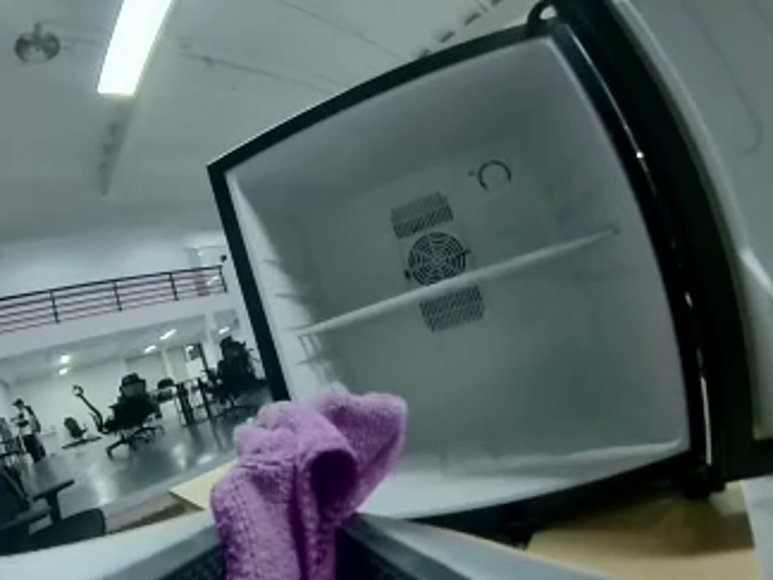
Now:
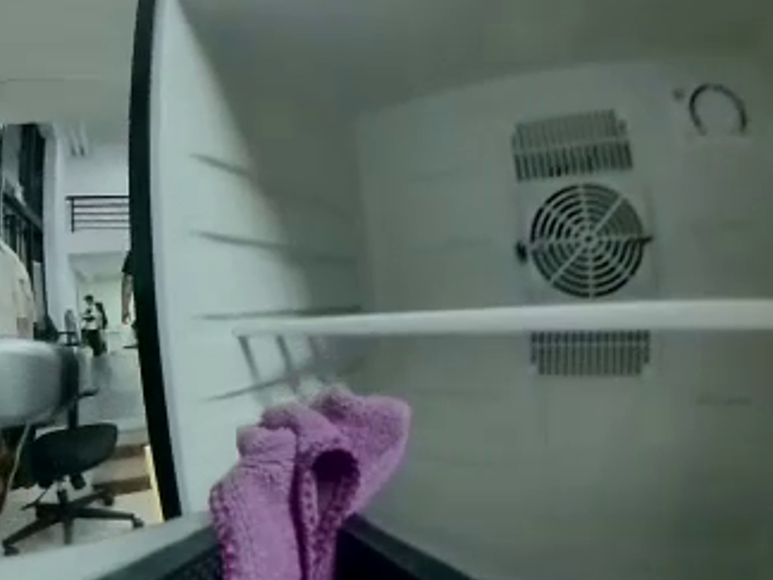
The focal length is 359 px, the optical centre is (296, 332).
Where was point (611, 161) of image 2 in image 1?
[442, 217]
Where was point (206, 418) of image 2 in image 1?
[297, 371]
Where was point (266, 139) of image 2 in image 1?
[280, 247]
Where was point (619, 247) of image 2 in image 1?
[453, 260]
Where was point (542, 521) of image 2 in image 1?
[463, 408]
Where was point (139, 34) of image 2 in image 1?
[220, 204]
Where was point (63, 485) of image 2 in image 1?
hidden
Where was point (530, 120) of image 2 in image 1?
[398, 206]
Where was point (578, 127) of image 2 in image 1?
[421, 205]
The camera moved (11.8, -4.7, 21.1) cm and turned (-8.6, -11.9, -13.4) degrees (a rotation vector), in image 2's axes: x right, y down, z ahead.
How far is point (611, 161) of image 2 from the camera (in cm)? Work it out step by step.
Match in image 1: (442, 217)
Lens distortion: too large to triangulate
Estimated depth ≈ 19.0 cm
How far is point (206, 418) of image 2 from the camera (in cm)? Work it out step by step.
Match in image 1: (297, 371)
Lens distortion: small
Corrected for the turn = (297, 371) rotated by (8.6, 11.9, 13.4) degrees = (369, 325)
Disparity in x = 369 - 206 = 163 px
Pixels from centre = 369 - 296 = 73 px
Depth = (focal length · move right - pixels from centre · move ahead) / disparity = (359 · 11.8 - 73 · 21.1) / 163 = (4236.2 - 1540.3) / 163 = 2695.9 / 163 = 16.5 cm
